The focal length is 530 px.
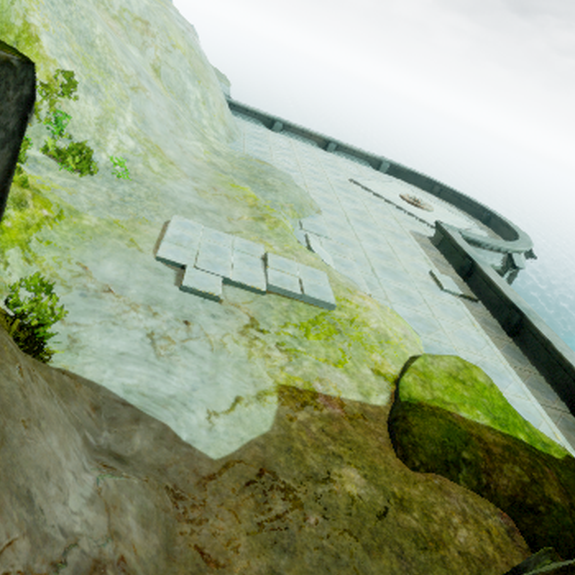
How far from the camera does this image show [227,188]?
16.6 m

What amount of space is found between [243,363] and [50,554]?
16.4ft

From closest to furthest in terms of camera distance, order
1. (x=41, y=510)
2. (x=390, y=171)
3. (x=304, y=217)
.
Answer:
(x=41, y=510), (x=304, y=217), (x=390, y=171)

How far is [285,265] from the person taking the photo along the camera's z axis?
40.6 ft

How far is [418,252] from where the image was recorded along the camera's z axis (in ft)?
68.0

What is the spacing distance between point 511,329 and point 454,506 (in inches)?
384

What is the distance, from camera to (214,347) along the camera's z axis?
8.94m

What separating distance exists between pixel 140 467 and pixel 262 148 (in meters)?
22.1

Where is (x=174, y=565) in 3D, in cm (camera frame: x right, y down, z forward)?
(-109, 260, 545)

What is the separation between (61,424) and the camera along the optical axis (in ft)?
16.0

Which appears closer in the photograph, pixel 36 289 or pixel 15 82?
pixel 15 82

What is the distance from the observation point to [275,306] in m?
11.0

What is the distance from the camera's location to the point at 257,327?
1000 centimetres

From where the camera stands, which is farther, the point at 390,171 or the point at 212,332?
the point at 390,171

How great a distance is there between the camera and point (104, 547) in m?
4.65

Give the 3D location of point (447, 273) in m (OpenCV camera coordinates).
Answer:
(5.90, -0.67, 19.78)

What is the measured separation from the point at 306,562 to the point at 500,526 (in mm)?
3371

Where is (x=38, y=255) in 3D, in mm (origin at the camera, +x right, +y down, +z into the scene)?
(-4371, -614, 9085)

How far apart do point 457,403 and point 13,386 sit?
25.3 ft

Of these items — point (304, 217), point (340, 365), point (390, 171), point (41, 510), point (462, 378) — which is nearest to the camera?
point (41, 510)

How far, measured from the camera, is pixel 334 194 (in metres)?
23.6

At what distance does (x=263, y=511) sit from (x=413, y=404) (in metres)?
3.69

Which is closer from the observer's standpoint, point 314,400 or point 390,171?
point 314,400
